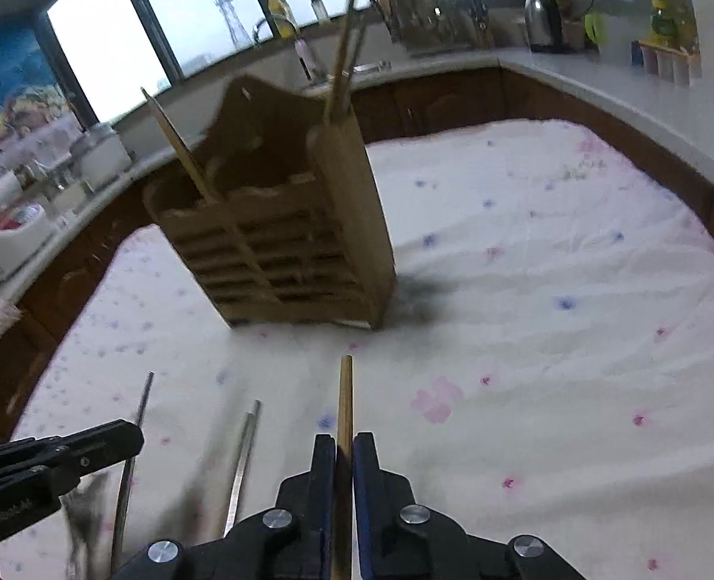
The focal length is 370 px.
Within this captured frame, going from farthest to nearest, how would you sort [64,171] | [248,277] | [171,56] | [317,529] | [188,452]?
[171,56] → [64,171] → [248,277] → [188,452] → [317,529]

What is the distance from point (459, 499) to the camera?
150 mm

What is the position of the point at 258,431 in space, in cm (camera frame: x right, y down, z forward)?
(-6.1, 8.7, 21.3)

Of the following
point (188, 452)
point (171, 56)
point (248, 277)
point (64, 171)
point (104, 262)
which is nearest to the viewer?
point (188, 452)

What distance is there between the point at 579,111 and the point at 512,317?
0.57m

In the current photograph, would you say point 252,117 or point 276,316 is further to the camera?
point 276,316

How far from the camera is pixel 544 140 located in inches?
16.34

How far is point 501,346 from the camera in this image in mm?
212

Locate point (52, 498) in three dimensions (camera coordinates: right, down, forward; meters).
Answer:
(-0.145, 0.092, 0.109)

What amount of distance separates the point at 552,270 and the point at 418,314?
4.20 inches

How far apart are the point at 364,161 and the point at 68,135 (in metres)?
2.37

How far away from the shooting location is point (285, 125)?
23.3 centimetres

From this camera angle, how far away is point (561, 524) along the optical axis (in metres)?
0.12

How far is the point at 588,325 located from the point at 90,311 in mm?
592

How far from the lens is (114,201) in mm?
1213

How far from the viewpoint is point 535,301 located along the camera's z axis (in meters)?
0.23

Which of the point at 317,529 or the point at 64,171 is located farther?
the point at 64,171

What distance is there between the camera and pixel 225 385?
25.2 centimetres

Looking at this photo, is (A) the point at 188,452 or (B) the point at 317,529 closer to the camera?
(B) the point at 317,529

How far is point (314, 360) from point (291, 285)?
5.4cm

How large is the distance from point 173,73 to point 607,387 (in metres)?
2.35

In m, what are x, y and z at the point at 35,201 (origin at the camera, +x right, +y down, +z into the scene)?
(-1.380, -0.462, 1.141)

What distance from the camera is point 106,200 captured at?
1171 mm
